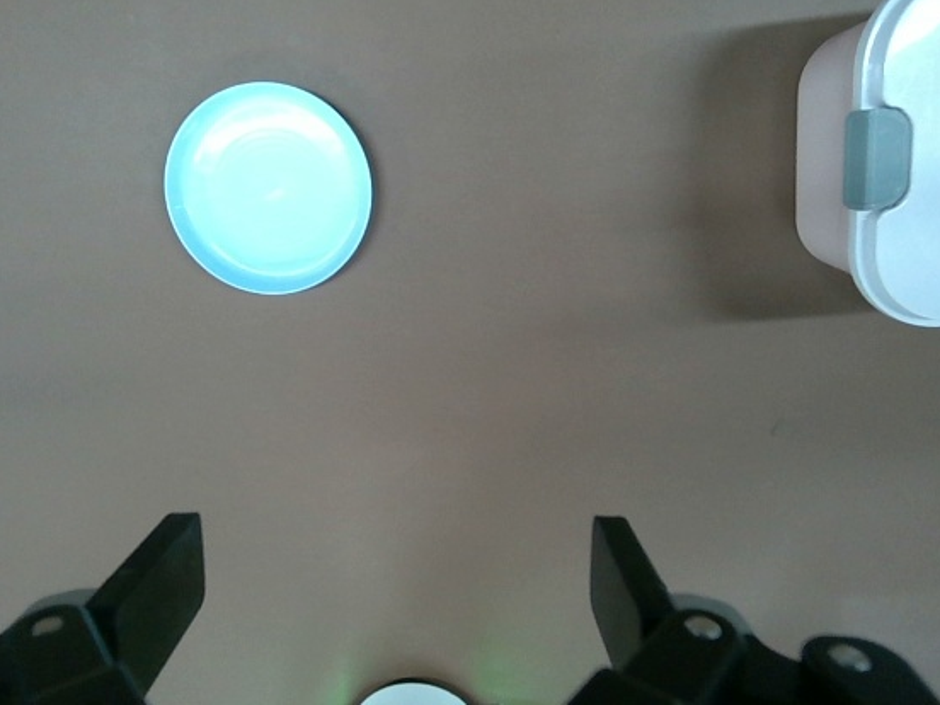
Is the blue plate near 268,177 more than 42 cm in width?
No
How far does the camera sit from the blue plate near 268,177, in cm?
59.1
